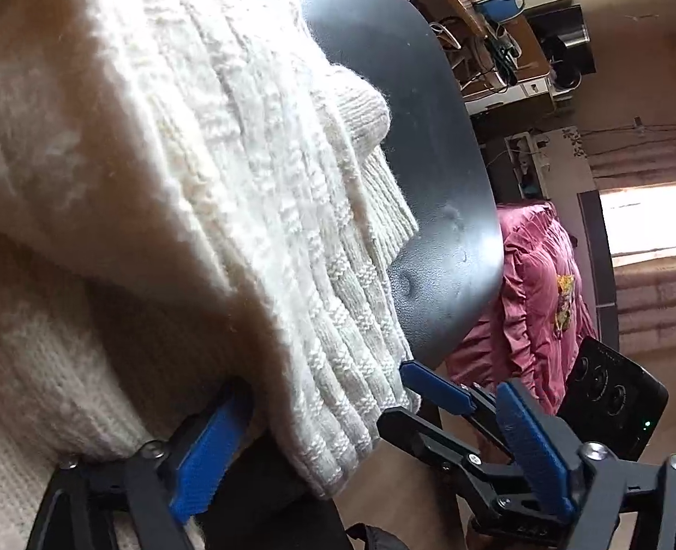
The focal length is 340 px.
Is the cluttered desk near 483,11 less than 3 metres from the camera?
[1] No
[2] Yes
[2]
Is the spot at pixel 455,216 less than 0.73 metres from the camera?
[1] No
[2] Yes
[2]
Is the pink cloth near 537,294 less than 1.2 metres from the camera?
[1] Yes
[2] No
[1]
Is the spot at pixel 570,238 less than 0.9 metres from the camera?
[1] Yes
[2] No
[2]
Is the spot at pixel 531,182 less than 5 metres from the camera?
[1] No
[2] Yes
[2]
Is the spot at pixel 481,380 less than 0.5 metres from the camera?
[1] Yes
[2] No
[2]
